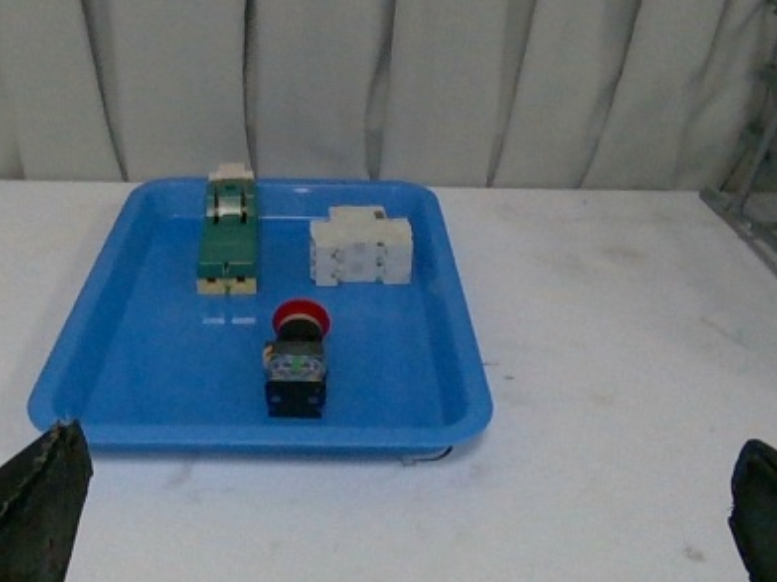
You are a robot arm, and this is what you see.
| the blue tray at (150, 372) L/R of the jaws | Left |
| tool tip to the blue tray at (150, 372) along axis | 341 millimetres |
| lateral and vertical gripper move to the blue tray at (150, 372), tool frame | 124 millimetres to the left; 253 millimetres down |
